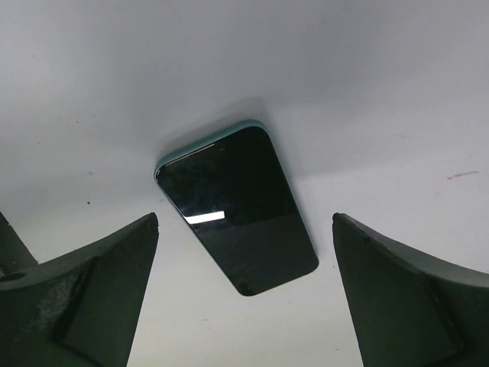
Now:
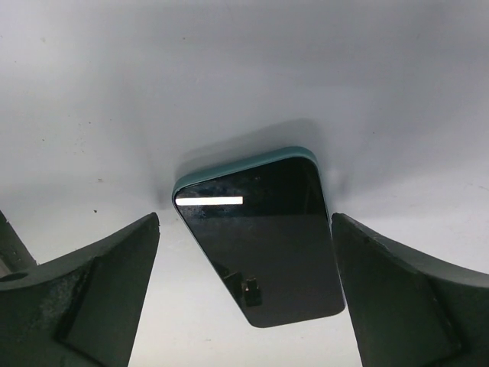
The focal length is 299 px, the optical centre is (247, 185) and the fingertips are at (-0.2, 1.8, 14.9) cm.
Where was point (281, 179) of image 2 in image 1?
[241, 147]
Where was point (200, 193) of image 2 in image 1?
[177, 169]
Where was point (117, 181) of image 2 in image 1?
[105, 172]
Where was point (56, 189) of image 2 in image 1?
[51, 187]
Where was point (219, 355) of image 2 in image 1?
[218, 335]
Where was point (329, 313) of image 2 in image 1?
[307, 271]
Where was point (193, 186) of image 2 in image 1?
[171, 163]
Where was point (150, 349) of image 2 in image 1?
[150, 334]
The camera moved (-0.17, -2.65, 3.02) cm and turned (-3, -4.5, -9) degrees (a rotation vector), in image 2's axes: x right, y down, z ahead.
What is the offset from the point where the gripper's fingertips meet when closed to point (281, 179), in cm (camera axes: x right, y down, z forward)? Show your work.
In image 1: (241, 147)
Lens distortion: small
Without the rotation = (241, 147) rotated by (3, 4.5, 9) degrees = (272, 132)
Parallax in y = 132 - 179 = -47 px
Pixels from centre = 132 - 185 = -53 px
Depth = (focal length * move down - pixels from centre * move ahead) / parallax = (299 * (-2.65) - (-53) * 3.02) / (-47) = (-792.35 - (-160.06)) / (-47) = -632.29 / (-47) = 13.5 cm
Right of the camera = (x - centre x) * depth / focal length = (281 - 247) * 13.5 / 299 = 1.5 cm
Down from the camera = (y - centre y) * depth / focal length = (179 - 185) * 13.5 / 299 = -0.3 cm
From the fingertips = (right, down, depth) - fingertips = (1.5, -0.3, 13.5) - (-0.2, 1.8, 14.9) = (1.7, -2.1, -1.4) cm
Would closing now pinch that exact spot? no
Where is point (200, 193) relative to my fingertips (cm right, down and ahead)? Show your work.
In image 1: (177, 169)
Lens distortion: small
Without the rotation = (177, 169) rotated by (3, 4.5, 9) degrees = (206, 145)
Parallax in y = 145 - 193 = -48 px
Pixels from centre = 145 - 185 = -40 px
Depth = (focal length * move down - pixels from centre * move ahead) / parallax = (299 * (-2.65) - (-40) * 3.02) / (-48) = (-792.35 - (-120.8)) / (-48) = -671.55 / (-48) = 14.0 cm
Right of the camera = (x - centre x) * depth / focal length = (200 - 247) * 14.0 / 299 = -2.2 cm
Down from the camera = (y - centre y) * depth / focal length = (193 - 185) * 14.0 / 299 = 0.4 cm
From the fingertips = (right, down, depth) - fingertips = (-2.2, 0.4, 14.0) - (-0.2, 1.8, 14.9) = (-2.0, -1.4, -0.9) cm
Would closing now pinch that exact spot? maybe
